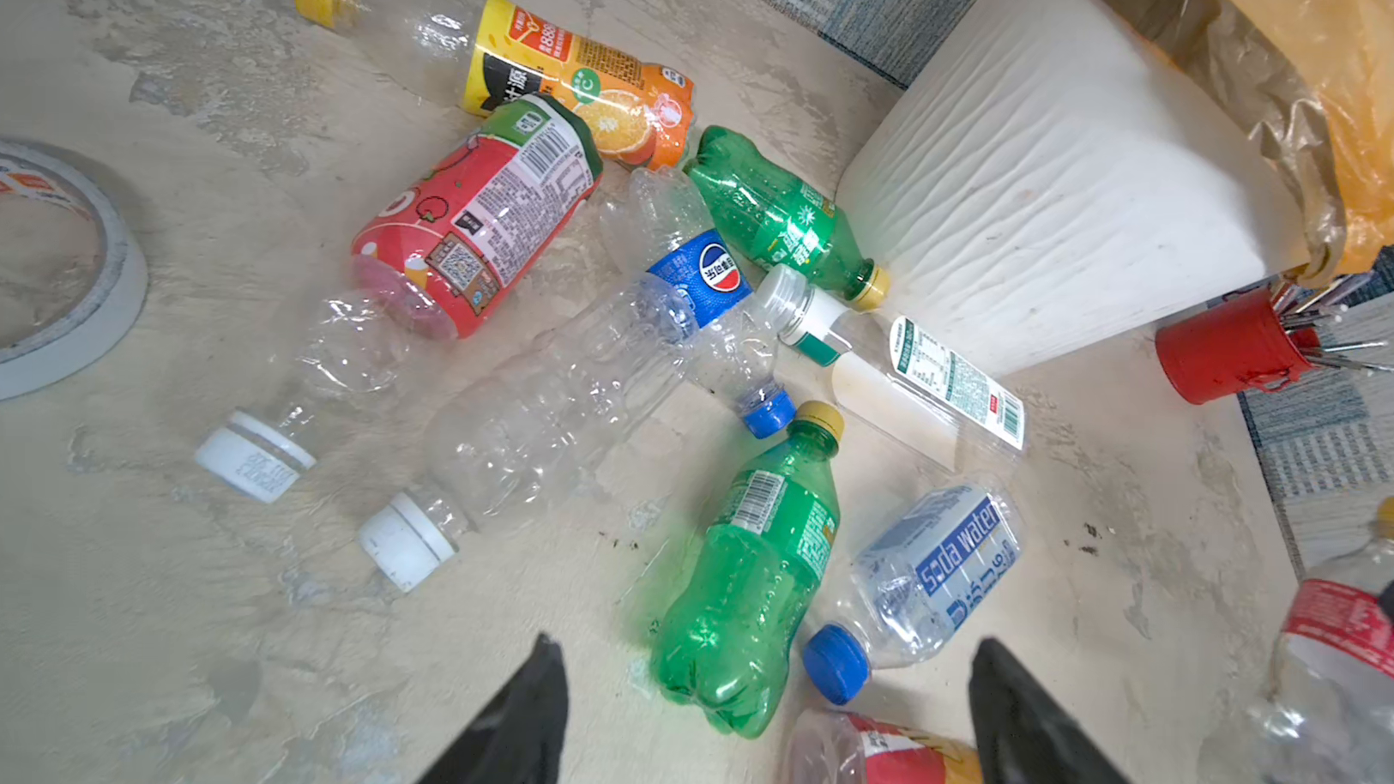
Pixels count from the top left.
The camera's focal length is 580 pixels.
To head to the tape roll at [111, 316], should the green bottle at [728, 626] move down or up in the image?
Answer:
Up.
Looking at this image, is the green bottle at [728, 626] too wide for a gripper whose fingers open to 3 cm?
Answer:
Yes.
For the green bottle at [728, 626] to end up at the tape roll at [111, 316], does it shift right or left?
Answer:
Left.
